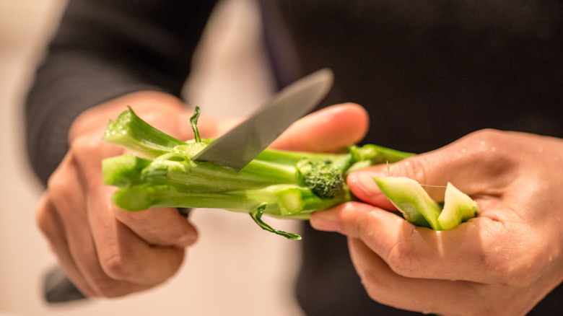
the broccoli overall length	18 cm
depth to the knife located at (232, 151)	31 cm
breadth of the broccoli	6 cm
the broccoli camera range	33 cm
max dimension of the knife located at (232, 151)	20 cm
